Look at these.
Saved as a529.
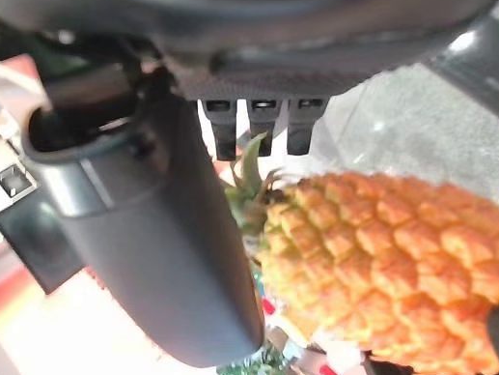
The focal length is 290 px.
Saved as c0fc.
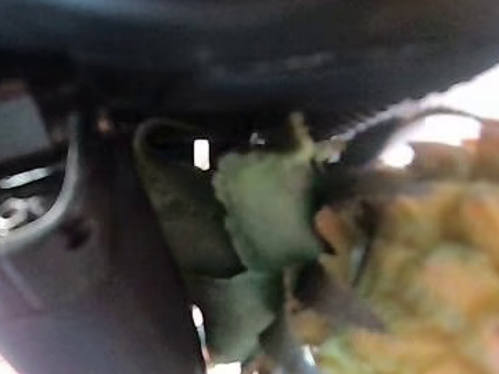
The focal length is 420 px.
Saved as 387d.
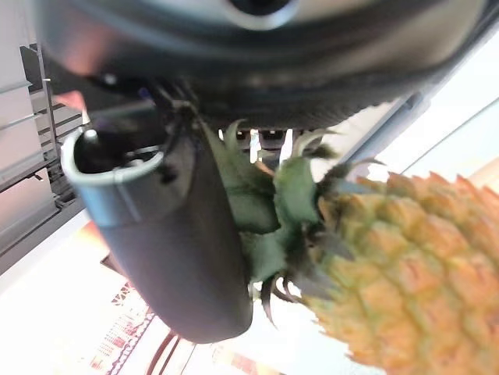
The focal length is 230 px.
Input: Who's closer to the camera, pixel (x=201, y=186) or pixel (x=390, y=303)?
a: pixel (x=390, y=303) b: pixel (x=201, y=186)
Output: b
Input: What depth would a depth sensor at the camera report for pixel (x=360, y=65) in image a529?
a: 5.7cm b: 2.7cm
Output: a
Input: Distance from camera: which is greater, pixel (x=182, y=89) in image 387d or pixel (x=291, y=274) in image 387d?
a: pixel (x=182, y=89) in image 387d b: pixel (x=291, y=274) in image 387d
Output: b
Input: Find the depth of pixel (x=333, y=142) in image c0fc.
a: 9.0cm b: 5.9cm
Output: a
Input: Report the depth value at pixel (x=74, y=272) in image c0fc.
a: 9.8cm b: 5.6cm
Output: b
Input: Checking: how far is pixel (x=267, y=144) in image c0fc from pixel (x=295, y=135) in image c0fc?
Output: 0.6cm
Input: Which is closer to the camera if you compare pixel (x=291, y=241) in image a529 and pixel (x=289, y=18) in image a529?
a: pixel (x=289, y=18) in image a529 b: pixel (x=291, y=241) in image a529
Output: a
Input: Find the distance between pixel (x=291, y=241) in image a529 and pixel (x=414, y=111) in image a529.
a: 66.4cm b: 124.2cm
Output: a
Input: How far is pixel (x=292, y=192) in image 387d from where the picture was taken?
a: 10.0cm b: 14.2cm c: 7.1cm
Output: a
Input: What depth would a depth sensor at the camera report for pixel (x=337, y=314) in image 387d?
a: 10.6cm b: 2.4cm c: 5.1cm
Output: a
